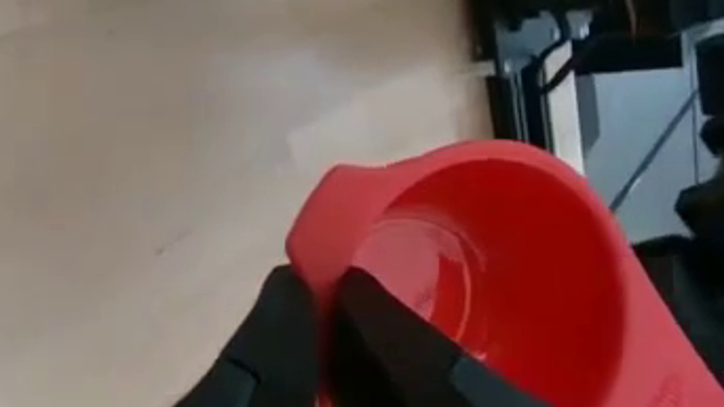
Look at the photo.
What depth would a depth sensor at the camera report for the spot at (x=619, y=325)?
5.2 inches
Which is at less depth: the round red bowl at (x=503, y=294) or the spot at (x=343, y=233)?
The spot at (x=343, y=233)
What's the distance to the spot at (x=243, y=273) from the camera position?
13.8 inches
